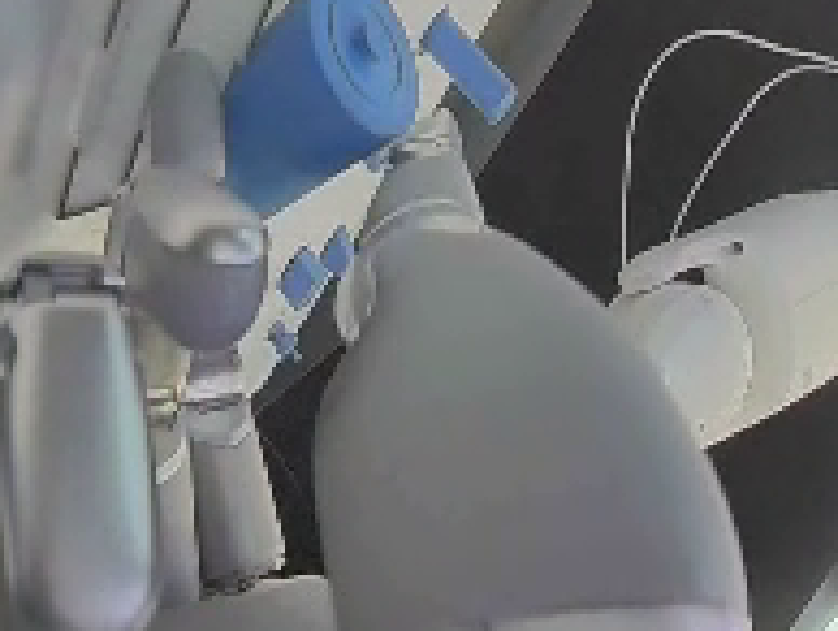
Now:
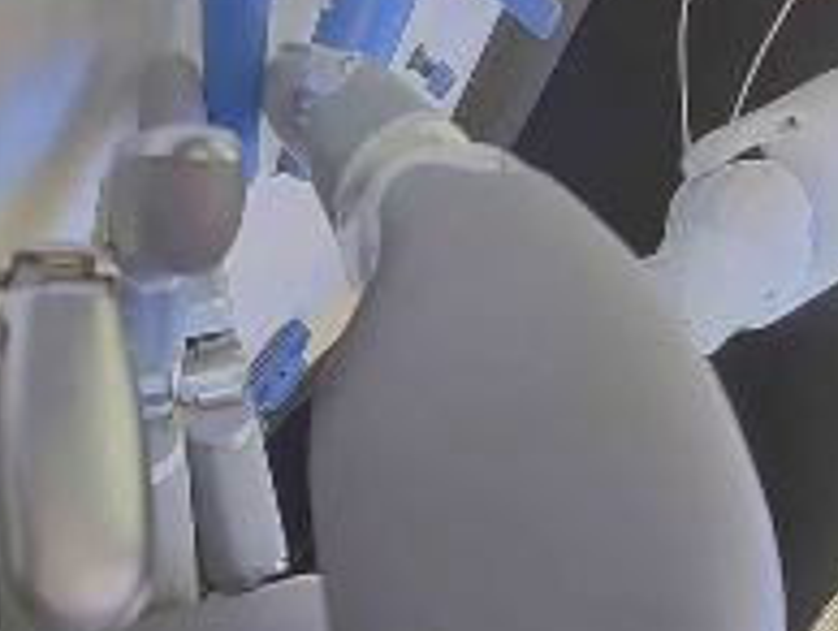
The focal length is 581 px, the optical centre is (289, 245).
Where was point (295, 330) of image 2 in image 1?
hidden
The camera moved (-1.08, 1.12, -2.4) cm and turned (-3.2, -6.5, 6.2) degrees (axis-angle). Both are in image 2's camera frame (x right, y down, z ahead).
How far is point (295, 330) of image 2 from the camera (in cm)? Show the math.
Match in image 1: hidden, so can't triangulate
Estimated depth ~ 35.1 cm
